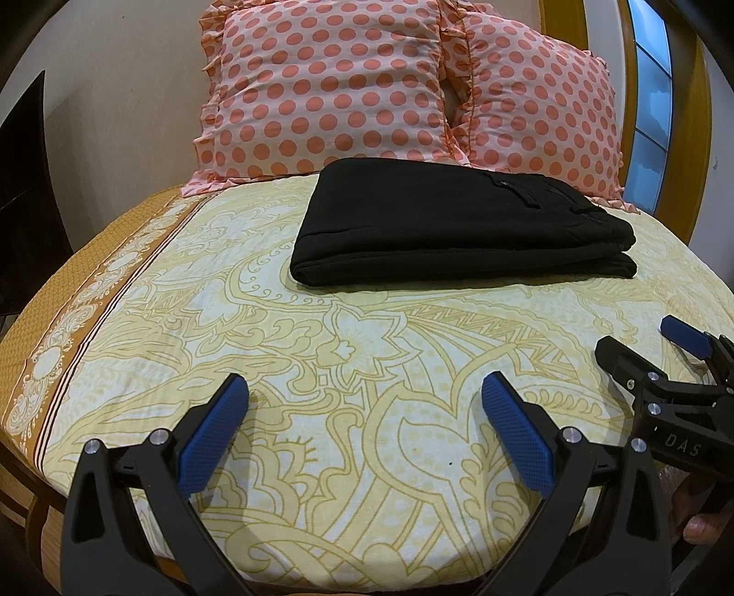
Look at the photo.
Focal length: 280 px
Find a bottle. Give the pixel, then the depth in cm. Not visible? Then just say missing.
missing

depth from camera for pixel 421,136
40 cm

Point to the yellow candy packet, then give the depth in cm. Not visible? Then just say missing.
missing

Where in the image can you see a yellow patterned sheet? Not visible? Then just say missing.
367,344

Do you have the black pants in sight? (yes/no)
yes

